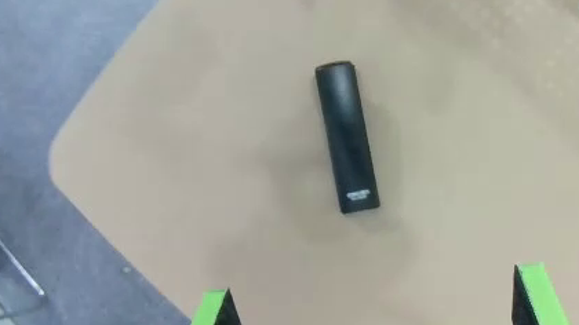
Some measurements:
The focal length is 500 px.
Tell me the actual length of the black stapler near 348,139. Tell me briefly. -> The longest visible dimension of the black stapler near 348,139 is 4.4 inches.
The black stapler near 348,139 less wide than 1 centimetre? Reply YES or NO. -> NO.
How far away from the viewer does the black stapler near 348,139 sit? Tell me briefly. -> Relative to the camera, the black stapler near 348,139 sits at a depth of 14.1 inches.
